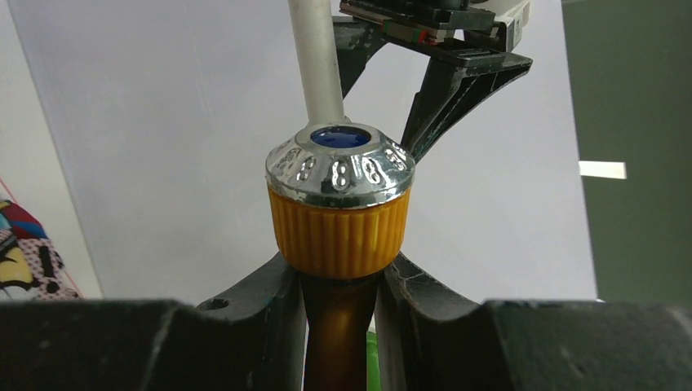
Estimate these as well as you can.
In the depth comparison of pixel (x=322, y=46) and pixel (x=415, y=180), the closer one is pixel (x=322, y=46).
From pixel (x=322, y=46) to pixel (x=612, y=186) it is 150.5 centimetres.
The camera is separated from pixel (x=454, y=248) by 69.3 centimetres.
Between pixel (x=612, y=186) and pixel (x=62, y=134), the one closer to the camera is pixel (x=62, y=134).
The camera's distance to pixel (x=636, y=269) comes out to 138.8 centimetres.
In camera coordinates, pixel (x=562, y=66) has a depth of 67.5 centimetres.
